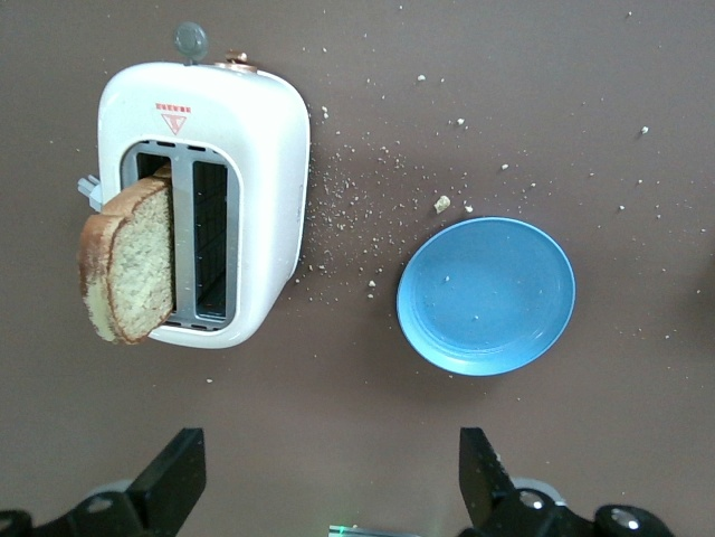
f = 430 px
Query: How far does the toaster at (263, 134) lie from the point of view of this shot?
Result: 12.0 in
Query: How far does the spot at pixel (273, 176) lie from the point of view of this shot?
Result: 12.7 in
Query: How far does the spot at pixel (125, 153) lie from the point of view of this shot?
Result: 12.0 in
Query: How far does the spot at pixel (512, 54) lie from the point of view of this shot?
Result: 16.2 in
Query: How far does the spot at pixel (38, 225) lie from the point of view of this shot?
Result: 19.7 in
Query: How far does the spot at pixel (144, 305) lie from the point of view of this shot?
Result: 12.5 in
